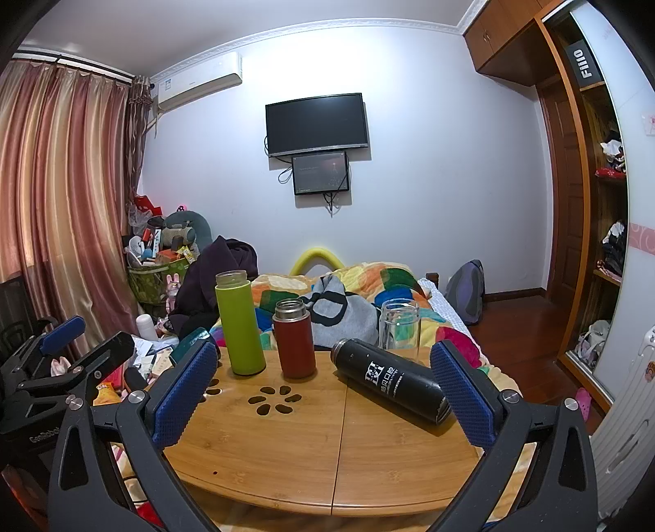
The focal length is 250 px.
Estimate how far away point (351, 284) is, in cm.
112.0
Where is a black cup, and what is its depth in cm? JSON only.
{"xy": [391, 380], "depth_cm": 29.6}
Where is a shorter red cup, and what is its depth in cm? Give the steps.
Location: (294, 339)
Opposite edges: (275, 342), (313, 338)
Span in pixels = √((313 − 275)² + (342 − 338)²) = 38 px
Real span ≈ 6.1 cm
Depth = focal length × real span ÷ span in pixels = 250 × 6.1 ÷ 38 = 40.1 cm
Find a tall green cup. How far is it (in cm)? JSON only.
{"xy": [239, 324], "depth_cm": 39.6}
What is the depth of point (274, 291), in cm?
103.1
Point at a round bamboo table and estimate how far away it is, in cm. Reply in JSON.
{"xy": [327, 450], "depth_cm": 24.2}
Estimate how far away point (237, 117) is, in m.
1.714
